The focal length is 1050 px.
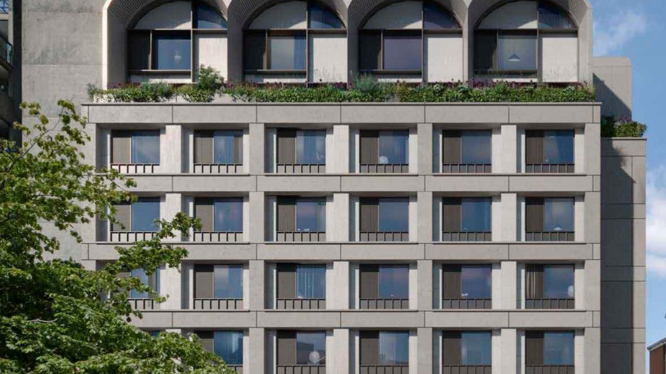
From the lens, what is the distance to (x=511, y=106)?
175ft

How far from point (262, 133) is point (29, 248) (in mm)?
26055

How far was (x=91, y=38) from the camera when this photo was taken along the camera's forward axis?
183 ft

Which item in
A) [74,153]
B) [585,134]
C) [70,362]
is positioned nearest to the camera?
[70,362]

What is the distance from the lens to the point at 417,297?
173ft

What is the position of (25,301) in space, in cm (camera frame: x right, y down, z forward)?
(-792, 296, 2715)

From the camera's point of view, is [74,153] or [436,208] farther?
[436,208]

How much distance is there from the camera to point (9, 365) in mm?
23732

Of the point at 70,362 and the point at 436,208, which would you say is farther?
the point at 436,208

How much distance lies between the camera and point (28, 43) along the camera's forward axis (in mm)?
55709

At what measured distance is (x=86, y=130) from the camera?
53269mm

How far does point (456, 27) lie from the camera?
57100 mm

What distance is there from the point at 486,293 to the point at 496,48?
13.5m

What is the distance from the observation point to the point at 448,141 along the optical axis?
54.1m

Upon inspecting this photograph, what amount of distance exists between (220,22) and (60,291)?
32341mm

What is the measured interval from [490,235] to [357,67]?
11.6 metres

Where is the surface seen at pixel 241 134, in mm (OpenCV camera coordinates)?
(-4713, -2684, 54225)

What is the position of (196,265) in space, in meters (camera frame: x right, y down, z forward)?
(-6.89, 3.97, 53.33)

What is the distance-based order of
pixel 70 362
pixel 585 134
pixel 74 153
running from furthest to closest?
pixel 585 134 → pixel 74 153 → pixel 70 362

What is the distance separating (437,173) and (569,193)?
21.8ft

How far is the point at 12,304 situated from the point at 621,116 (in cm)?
4050

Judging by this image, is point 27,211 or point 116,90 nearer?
point 27,211

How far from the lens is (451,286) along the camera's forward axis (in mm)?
53256
